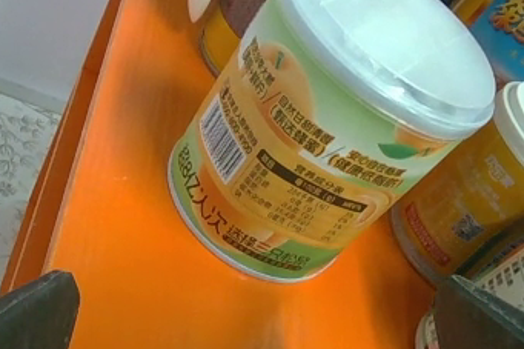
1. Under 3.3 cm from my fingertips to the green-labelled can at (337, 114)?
no
